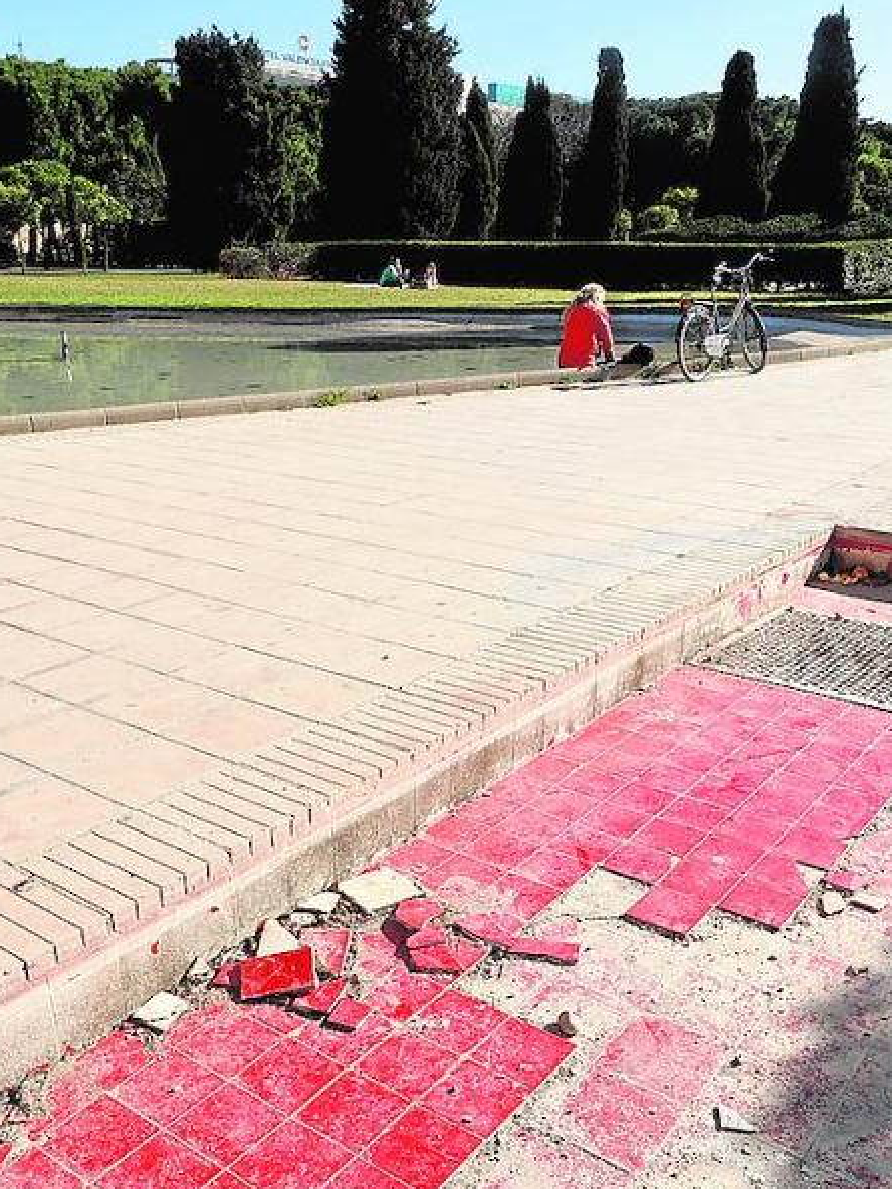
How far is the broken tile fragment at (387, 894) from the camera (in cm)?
350.6
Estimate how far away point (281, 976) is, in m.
3.113
